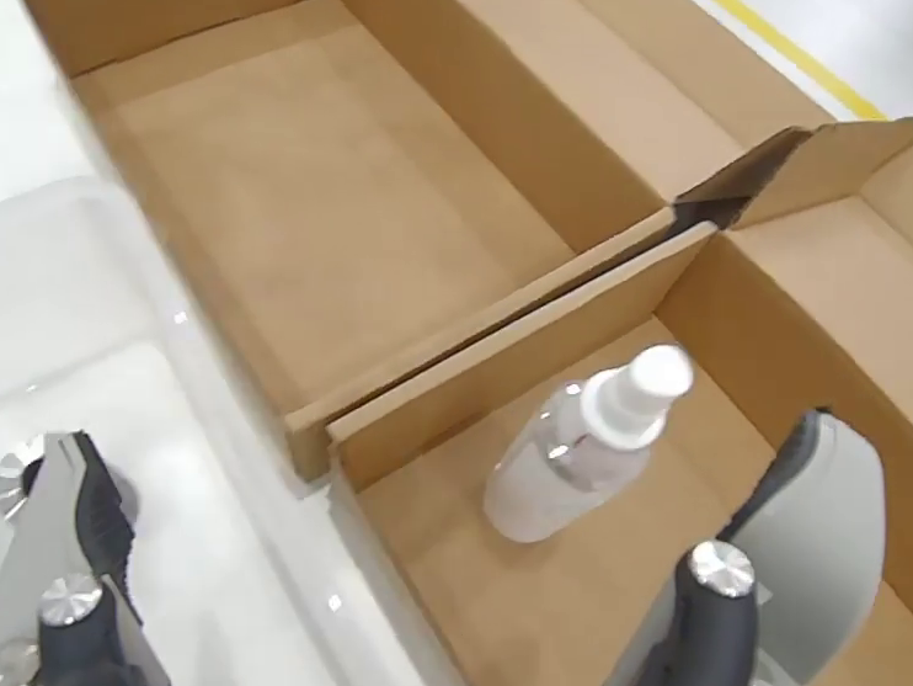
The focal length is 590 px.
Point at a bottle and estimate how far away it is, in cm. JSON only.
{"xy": [592, 434], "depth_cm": 17.6}
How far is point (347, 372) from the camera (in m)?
0.30
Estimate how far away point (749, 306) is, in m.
0.28
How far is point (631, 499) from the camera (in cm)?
28.3
